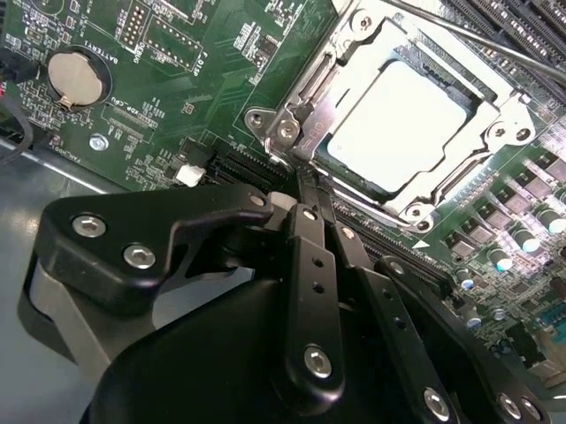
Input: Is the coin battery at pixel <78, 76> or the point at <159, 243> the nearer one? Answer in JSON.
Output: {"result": "point at <159, 243>"}
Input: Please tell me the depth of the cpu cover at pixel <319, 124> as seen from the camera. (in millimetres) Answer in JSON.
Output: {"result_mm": 136}
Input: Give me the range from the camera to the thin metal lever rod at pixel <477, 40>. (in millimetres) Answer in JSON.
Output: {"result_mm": 123}
